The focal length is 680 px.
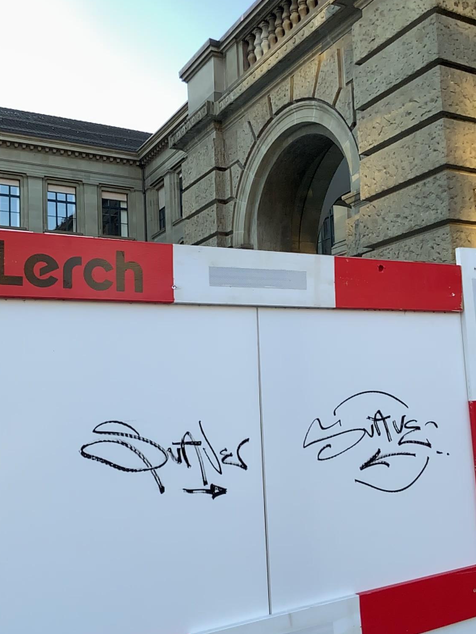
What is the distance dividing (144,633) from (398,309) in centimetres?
114

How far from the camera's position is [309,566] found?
5.89 feet

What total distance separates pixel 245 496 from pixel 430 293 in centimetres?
87

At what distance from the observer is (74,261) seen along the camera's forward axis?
1561mm

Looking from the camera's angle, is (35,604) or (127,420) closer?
(35,604)

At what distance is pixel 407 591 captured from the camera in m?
1.92

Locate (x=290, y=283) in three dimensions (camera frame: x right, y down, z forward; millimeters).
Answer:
(143, -90, 1842)

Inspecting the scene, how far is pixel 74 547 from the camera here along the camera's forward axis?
1.50 metres

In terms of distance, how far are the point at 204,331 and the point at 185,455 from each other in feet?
1.03

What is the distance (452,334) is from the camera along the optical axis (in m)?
2.16

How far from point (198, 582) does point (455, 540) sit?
0.87 m

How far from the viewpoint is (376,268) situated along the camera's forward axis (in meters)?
2.00

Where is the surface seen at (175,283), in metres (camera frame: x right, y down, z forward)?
(-0.15, -0.08, 1.69)

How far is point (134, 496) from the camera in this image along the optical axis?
5.21 feet

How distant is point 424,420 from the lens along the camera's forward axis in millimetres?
2050

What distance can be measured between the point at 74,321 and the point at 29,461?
0.33 m

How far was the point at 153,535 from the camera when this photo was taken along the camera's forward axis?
1.60 metres

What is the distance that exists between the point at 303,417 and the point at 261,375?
17cm

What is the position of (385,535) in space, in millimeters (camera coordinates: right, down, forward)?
(425, 627, 1929)
